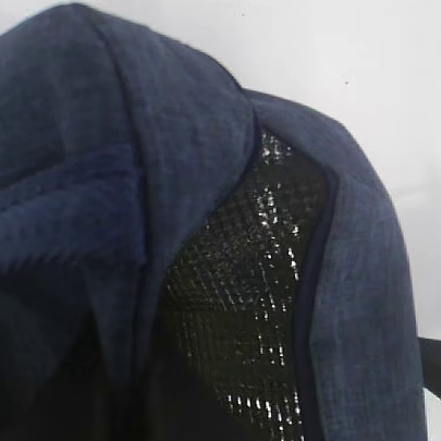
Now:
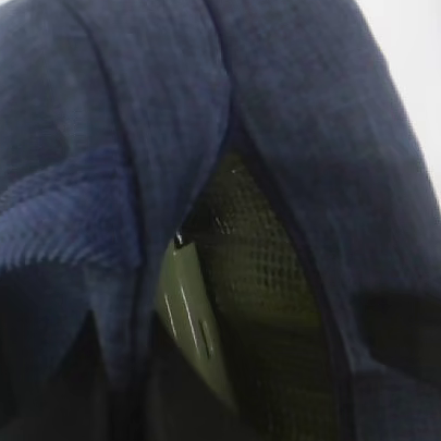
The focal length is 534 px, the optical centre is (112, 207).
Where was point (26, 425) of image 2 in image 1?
on the gripper
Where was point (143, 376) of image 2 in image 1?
on the gripper
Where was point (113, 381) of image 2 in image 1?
on the gripper
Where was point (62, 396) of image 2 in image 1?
on the gripper
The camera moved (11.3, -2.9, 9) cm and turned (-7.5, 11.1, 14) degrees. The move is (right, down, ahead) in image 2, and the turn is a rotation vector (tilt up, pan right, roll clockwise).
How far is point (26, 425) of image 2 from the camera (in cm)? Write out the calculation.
Same point in image 1: it moves with the camera, so can't triangulate
Depth ≈ 7.5 cm
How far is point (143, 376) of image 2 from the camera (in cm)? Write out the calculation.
Same point in image 1: it moves with the camera, so can't triangulate
Depth ≈ 8.9 cm
